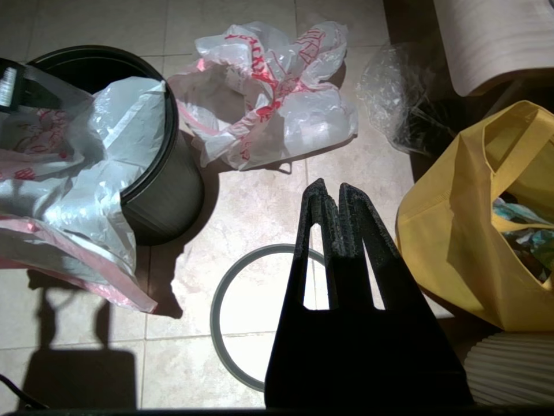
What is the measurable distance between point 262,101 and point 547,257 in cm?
45.6

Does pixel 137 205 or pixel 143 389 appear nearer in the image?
pixel 137 205

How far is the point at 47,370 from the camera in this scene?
667 mm

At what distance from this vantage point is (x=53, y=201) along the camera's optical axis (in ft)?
1.465

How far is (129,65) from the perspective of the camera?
0.537 m

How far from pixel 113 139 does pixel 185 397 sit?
0.435 metres

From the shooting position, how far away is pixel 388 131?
75.7cm

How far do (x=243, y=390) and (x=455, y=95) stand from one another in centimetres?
67.8

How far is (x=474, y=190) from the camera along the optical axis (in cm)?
47.2

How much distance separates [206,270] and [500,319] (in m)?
0.500

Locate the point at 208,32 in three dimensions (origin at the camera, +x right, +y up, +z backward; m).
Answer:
(-0.155, 0.399, -0.855)

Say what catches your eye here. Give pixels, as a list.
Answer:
- grey ring (219, 300)

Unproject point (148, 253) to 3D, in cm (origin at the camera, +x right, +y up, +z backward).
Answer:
(-24.2, -8.6, -71.9)

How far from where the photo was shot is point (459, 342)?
64.5 centimetres

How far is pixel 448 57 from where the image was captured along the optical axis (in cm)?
41.7

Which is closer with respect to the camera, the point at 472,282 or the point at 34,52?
the point at 472,282

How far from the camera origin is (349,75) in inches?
31.68

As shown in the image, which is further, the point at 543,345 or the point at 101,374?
the point at 101,374
